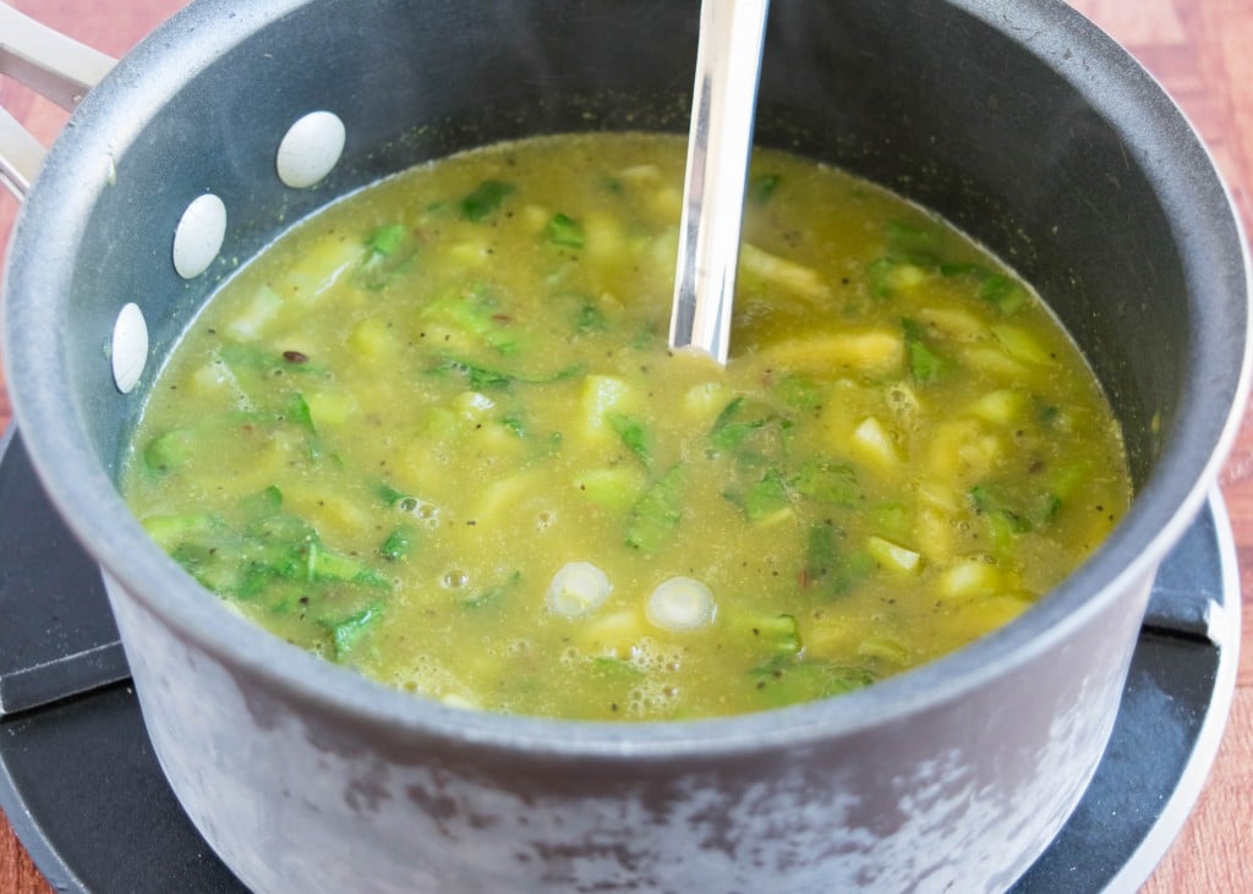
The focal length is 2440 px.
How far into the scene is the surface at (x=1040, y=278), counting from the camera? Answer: 0.470m
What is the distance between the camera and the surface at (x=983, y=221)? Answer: 0.479m
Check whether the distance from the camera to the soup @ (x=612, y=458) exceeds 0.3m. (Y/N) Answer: Y
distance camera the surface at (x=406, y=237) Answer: 0.485m
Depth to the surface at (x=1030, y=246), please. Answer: 0.467m
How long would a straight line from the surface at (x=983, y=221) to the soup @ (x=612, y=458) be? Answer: 0.095m
